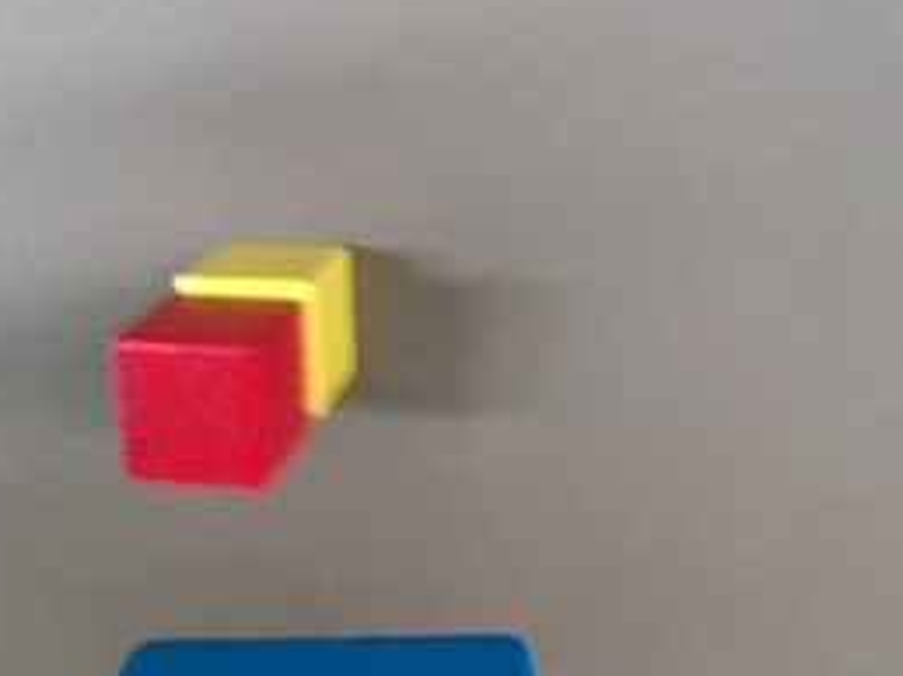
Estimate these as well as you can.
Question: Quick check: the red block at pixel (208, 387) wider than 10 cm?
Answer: No.

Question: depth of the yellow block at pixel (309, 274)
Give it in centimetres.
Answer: 46.0 cm.

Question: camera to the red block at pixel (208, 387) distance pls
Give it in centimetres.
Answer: 41.7 cm.

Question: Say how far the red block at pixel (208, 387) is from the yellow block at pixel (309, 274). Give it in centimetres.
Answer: 6.4 cm.

